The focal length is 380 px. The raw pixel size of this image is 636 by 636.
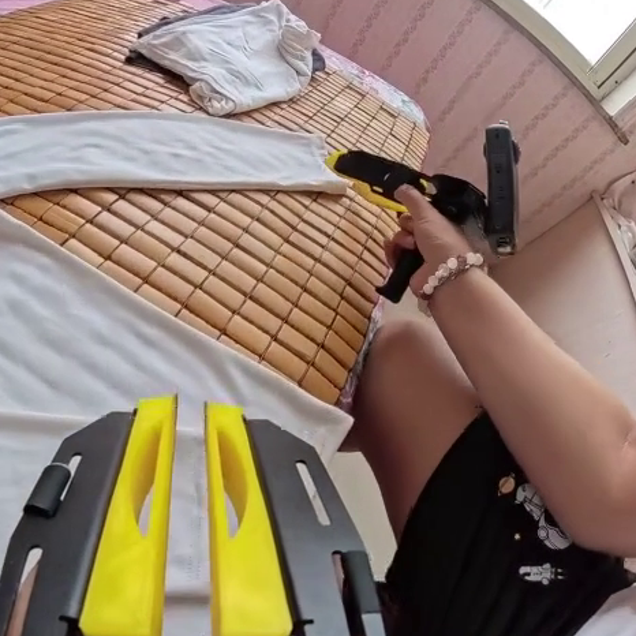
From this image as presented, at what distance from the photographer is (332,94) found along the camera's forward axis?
0.797 m

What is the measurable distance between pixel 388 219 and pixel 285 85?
0.322 meters

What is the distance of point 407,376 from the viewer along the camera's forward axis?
1.471 feet

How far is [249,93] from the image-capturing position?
1.942ft

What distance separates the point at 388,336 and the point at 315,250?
13.8 centimetres

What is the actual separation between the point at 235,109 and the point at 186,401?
18.63 inches

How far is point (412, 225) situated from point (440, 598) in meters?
0.380

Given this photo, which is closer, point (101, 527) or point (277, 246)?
point (101, 527)

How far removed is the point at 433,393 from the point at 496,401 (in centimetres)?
9.0

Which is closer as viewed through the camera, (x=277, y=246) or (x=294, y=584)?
(x=294, y=584)

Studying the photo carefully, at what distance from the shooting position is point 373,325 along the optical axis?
0.500m

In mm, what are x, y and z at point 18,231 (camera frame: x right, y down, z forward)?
(-275, -99, 292)

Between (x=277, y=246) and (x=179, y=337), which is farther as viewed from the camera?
(x=277, y=246)

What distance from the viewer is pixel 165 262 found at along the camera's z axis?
14.45 inches

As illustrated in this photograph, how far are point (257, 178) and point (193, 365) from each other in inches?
11.71

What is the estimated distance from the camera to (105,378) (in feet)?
0.904

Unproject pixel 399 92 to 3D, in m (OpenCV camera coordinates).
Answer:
(0.260, -0.631, 1.023)

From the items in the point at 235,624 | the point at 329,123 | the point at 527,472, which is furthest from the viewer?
the point at 329,123

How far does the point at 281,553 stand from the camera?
0.225 ft

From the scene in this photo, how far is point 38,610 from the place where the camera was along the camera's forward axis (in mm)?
40

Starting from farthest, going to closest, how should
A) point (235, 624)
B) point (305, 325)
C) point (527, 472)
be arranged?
1. point (305, 325)
2. point (527, 472)
3. point (235, 624)

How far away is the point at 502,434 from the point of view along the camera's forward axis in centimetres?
34.6

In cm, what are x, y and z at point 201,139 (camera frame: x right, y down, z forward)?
(-14.5, -25.3, 50.1)
